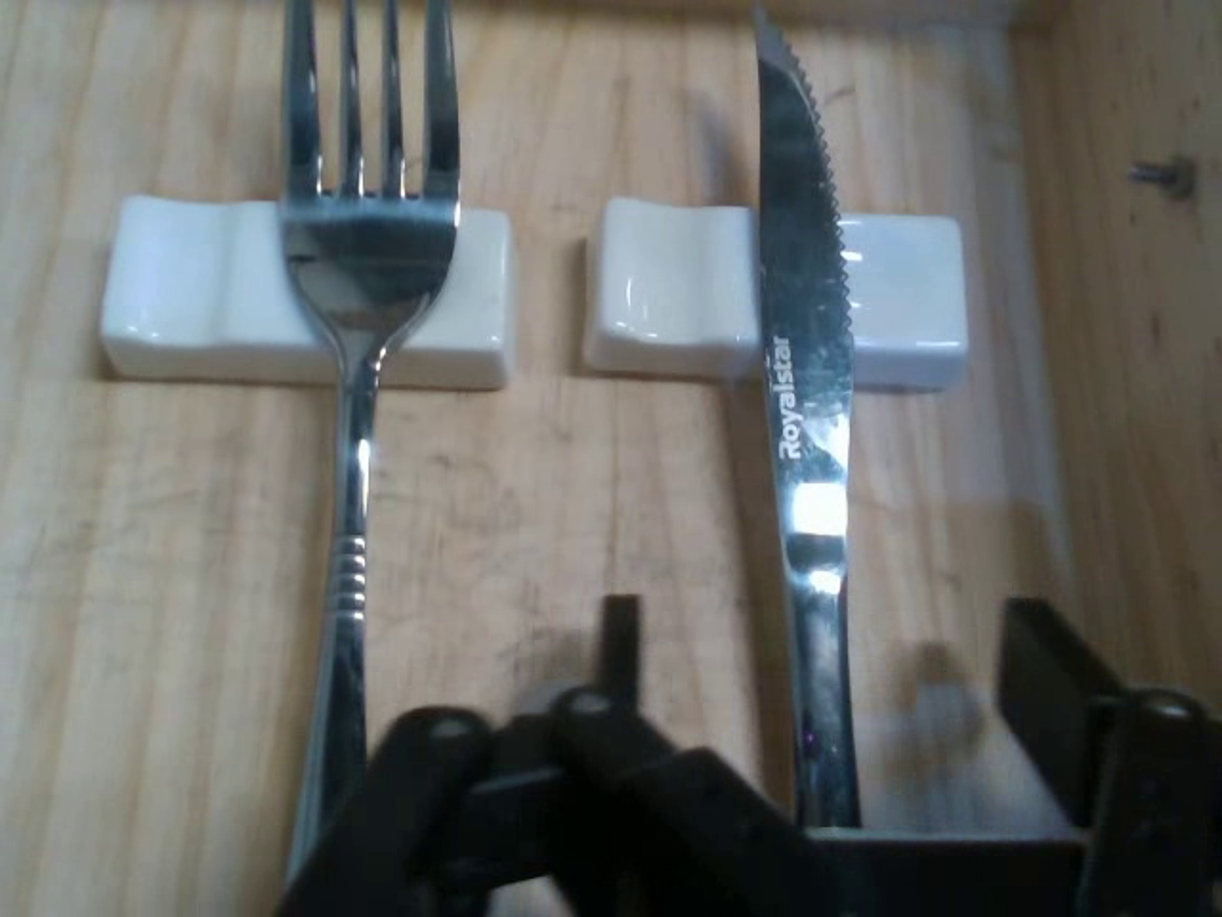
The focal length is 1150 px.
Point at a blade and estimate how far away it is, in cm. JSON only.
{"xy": [804, 287], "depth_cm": 22.5}
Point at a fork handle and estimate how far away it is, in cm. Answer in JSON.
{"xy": [337, 725], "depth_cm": 19.2}
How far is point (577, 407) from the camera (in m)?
0.23
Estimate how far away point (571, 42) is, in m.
0.26
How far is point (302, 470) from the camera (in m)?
0.22
